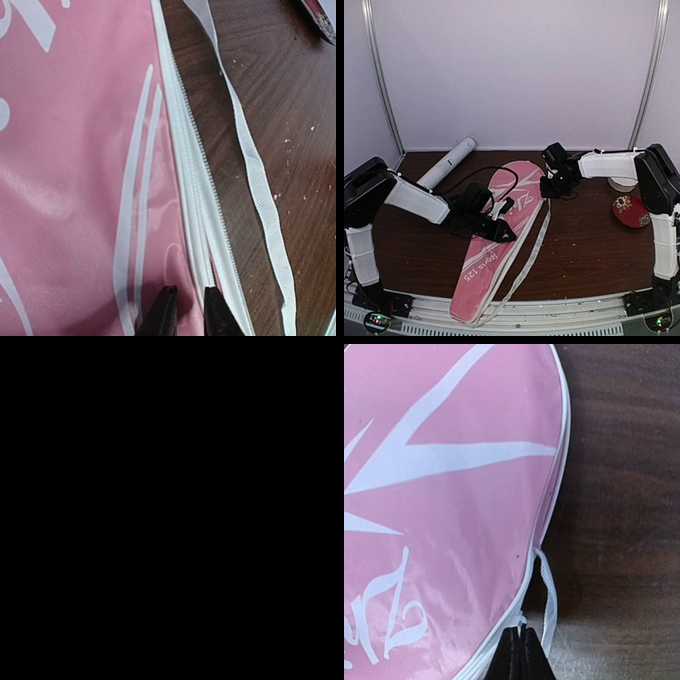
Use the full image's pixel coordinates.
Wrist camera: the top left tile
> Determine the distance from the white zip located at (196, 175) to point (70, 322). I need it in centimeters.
They're about 9 centimeters apart.
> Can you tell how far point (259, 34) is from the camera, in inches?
Around 7 inches.
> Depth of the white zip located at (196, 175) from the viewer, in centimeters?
Close to 12 centimeters.
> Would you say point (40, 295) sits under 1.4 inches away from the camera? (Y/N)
N
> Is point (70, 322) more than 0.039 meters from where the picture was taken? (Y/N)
Y
